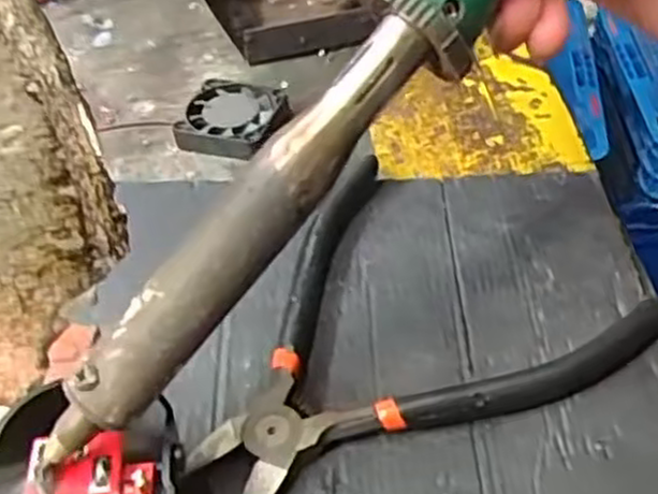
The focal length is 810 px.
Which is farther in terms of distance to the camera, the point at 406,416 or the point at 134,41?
the point at 134,41

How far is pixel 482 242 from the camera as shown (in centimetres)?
30.5

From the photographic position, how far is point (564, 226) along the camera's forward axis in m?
0.306

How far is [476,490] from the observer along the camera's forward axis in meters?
0.234

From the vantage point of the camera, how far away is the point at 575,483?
0.233m

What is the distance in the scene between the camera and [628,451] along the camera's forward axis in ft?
0.782

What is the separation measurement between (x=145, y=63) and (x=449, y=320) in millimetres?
217

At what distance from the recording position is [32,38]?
197 millimetres

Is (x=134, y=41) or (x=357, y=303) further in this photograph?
(x=134, y=41)

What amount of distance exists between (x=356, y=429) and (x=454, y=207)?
111mm

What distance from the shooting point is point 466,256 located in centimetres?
30.0

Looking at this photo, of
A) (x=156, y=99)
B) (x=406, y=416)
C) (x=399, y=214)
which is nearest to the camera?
(x=406, y=416)

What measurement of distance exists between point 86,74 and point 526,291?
9.57 inches

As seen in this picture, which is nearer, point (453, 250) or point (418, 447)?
point (418, 447)

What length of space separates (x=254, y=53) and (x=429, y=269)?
160 millimetres

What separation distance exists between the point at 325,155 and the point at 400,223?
122 millimetres

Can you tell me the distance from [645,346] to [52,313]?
18.4cm

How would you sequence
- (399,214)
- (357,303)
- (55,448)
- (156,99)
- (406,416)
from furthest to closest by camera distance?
1. (156,99)
2. (399,214)
3. (357,303)
4. (406,416)
5. (55,448)

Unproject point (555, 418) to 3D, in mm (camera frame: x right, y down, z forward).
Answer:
(71, 54, 249)

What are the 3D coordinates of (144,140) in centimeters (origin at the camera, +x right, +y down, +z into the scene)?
(-8.0, -4.7, 36.5)

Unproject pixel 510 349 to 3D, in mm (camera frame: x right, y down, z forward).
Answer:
(61, 34, 268)

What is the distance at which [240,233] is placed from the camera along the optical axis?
7.78 inches

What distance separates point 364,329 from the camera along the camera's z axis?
0.918 ft
